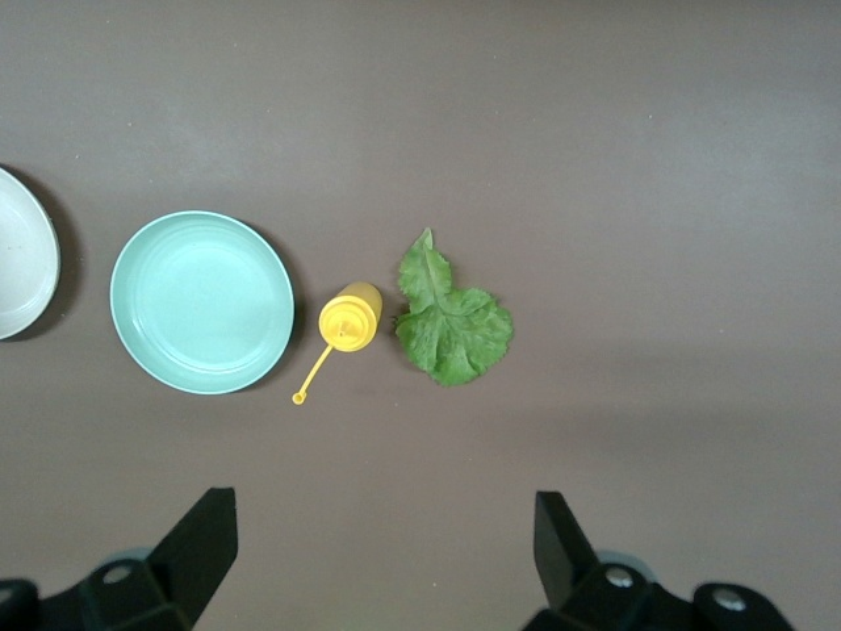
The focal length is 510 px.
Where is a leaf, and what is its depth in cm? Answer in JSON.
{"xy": [454, 331], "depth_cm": 55.4}
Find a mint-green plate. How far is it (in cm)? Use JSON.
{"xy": [203, 303], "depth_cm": 56.1}
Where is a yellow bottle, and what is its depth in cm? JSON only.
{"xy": [348, 318], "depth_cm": 41.0}
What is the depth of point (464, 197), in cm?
53.9
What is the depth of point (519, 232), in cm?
54.3
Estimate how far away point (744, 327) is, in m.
0.553
